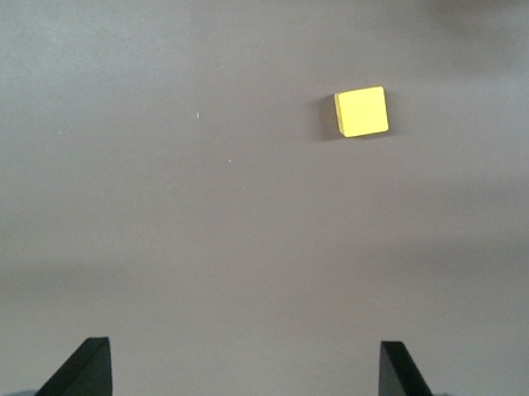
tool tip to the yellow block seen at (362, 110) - 15.1 inches
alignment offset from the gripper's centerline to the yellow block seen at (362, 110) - right by 4.1 inches, up by 4.1 inches
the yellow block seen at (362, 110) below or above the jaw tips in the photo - above
